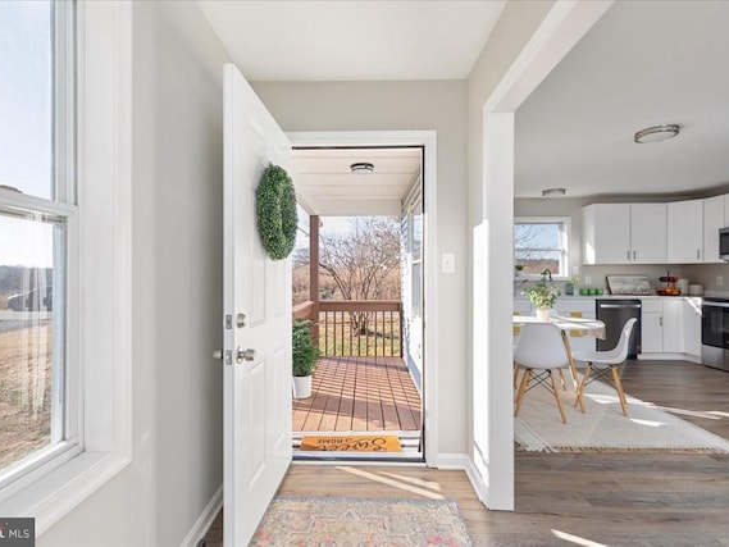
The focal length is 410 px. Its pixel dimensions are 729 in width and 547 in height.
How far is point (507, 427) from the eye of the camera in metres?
2.13

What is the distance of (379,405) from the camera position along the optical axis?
12.7 ft

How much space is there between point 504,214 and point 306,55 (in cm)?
141

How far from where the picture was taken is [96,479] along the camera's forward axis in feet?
3.75

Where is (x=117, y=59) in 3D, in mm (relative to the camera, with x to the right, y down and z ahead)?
(-763, -660, 1245)

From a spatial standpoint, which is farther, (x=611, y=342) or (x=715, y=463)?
(x=611, y=342)

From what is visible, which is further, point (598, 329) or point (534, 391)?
point (534, 391)

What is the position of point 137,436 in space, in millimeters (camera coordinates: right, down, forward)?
(-768, 551, 1368)

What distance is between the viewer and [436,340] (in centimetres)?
259

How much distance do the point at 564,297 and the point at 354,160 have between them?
3914mm

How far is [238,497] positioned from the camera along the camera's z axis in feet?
5.52

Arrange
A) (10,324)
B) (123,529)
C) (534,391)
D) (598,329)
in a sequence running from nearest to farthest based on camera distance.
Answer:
(10,324)
(123,529)
(598,329)
(534,391)

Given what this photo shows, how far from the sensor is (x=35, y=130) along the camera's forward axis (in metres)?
1.09

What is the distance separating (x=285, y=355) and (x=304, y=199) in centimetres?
317

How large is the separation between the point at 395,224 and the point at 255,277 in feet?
21.1

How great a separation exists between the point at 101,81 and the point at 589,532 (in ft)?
8.97

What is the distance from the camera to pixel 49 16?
114 centimetres

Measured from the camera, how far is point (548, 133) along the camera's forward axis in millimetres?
3636

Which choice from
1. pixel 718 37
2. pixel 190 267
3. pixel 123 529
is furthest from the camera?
pixel 718 37

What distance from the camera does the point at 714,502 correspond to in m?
2.27

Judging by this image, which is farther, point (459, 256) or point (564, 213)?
point (564, 213)

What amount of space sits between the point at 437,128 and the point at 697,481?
2.68 meters

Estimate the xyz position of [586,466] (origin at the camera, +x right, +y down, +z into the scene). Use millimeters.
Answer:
(1431, 1250, 2669)
